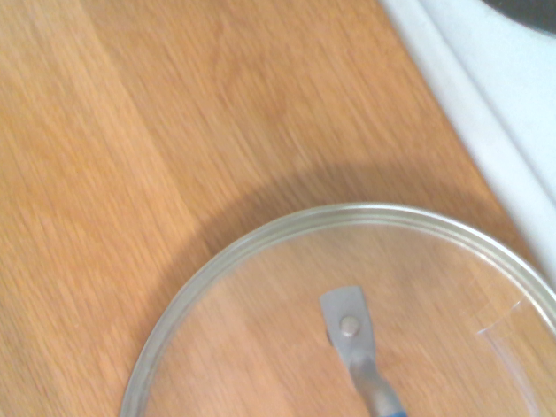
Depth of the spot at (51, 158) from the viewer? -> Close to 198 mm.
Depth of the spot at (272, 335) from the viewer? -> Close to 190 mm.
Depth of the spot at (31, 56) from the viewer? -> Close to 203 mm.
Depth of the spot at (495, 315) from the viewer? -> Close to 193 mm.
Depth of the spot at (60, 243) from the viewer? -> Close to 193 mm.
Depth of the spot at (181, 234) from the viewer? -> Close to 195 mm.
